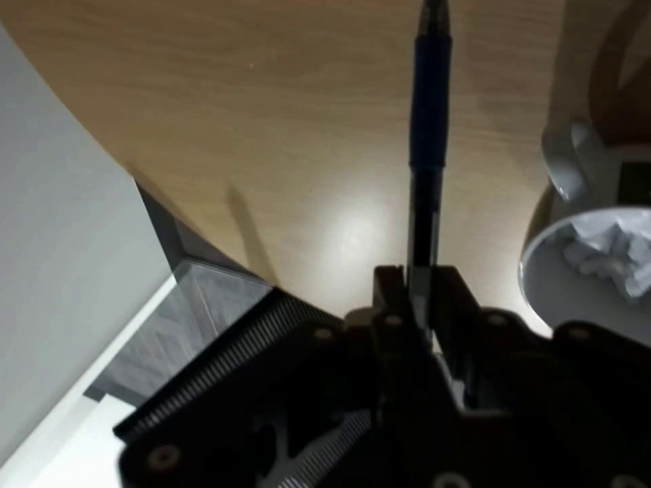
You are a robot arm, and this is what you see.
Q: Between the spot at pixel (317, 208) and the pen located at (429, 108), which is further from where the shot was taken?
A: spot at pixel (317, 208)
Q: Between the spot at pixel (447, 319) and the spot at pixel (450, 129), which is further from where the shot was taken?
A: spot at pixel (450, 129)
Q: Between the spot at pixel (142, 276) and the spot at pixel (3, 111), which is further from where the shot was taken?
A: spot at pixel (142, 276)
